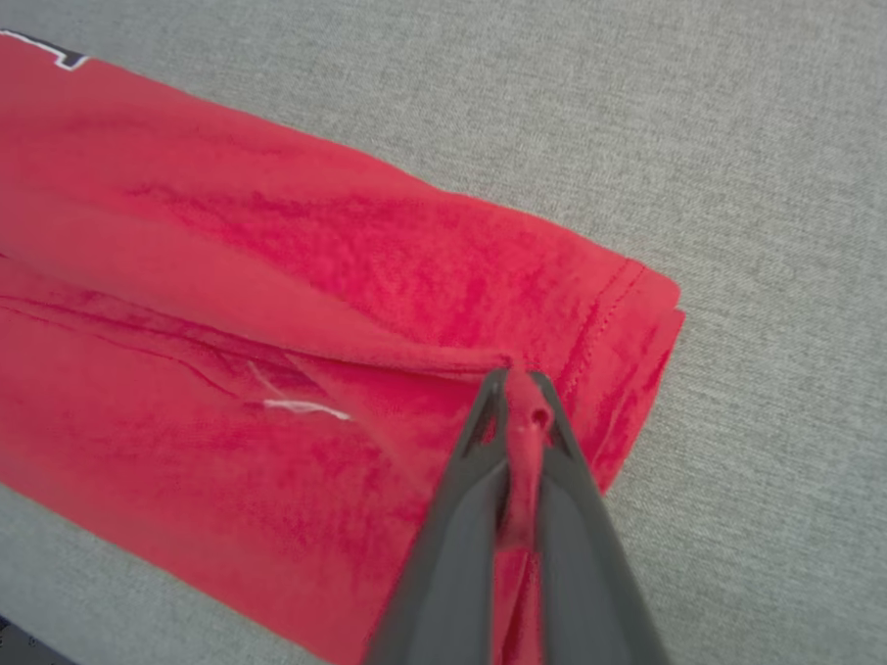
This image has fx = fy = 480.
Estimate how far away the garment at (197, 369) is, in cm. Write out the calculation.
Physical span ≈ 14.1 cm
Opposite edges: (131, 550), (287, 128)
Apparent span = √((287 - 131)² + (550 - 128)²) = 450 px
Distance from the camera = focal length × physical span / apparent span = 480 × 14.1 / 450 = 15.0 cm
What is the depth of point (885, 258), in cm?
13.5
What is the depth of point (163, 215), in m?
0.155
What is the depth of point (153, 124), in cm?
15.8
